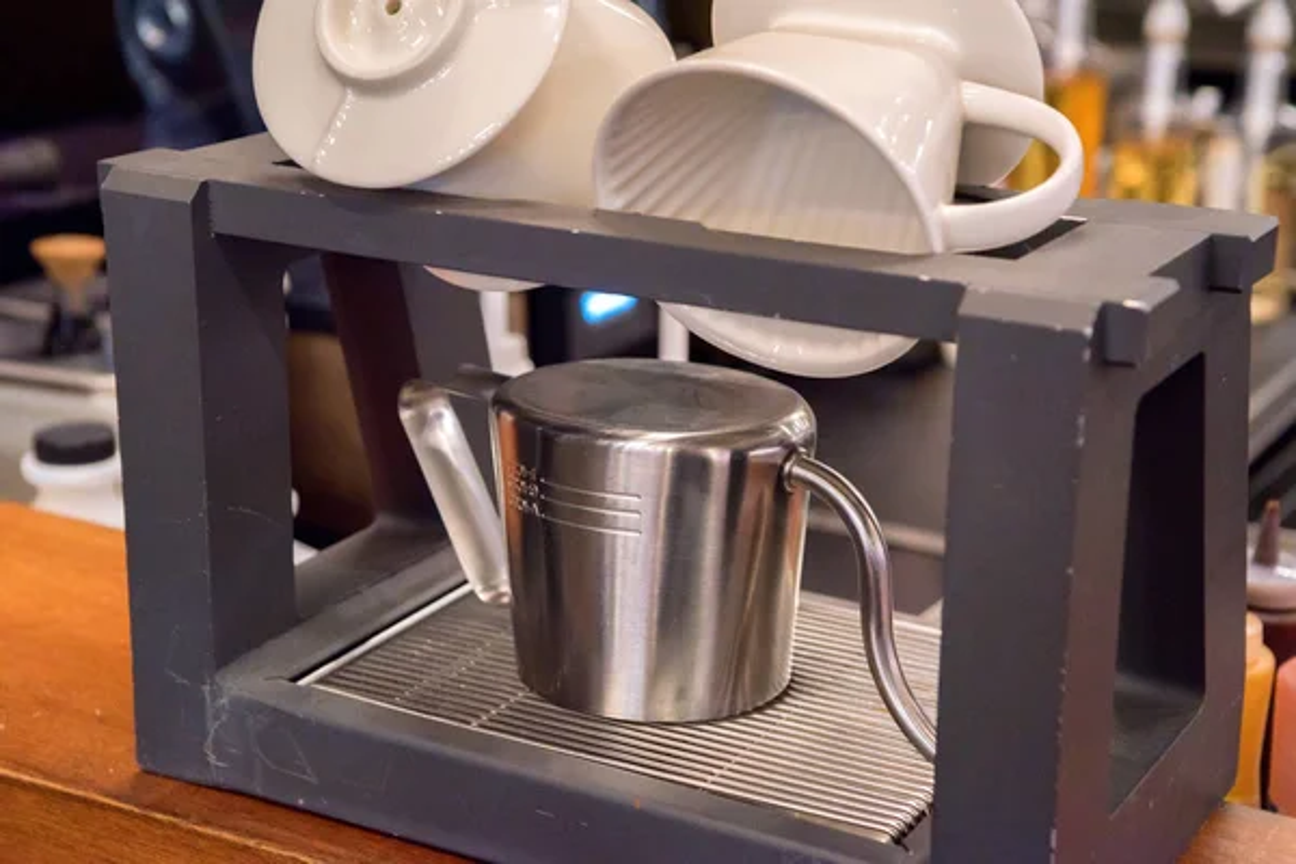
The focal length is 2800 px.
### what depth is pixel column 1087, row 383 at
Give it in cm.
70.6

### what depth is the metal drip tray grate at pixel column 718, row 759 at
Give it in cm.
82.2

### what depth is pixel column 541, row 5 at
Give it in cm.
79.4

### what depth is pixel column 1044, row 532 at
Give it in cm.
71.6

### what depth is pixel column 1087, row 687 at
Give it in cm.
74.0

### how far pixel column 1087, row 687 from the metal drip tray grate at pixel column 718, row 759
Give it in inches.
5.1

